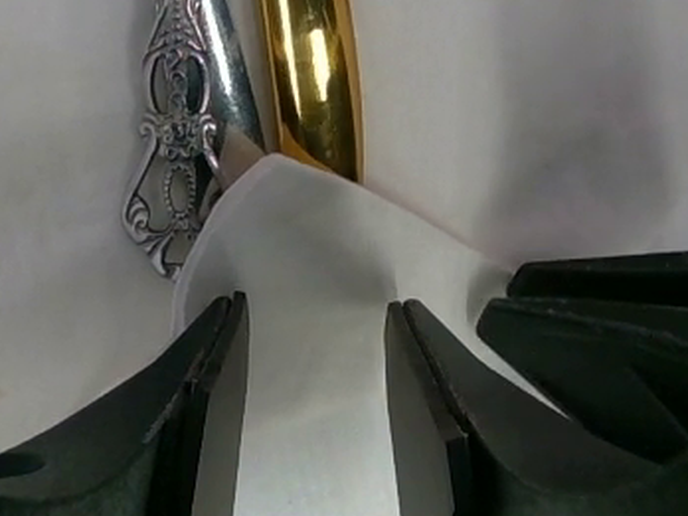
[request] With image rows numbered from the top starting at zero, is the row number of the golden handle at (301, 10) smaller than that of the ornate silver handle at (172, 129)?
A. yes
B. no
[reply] A. yes
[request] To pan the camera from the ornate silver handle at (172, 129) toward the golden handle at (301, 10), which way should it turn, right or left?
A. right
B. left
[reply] A. right
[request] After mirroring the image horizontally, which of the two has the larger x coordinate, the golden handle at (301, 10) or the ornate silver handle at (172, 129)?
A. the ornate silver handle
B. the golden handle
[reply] A. the ornate silver handle
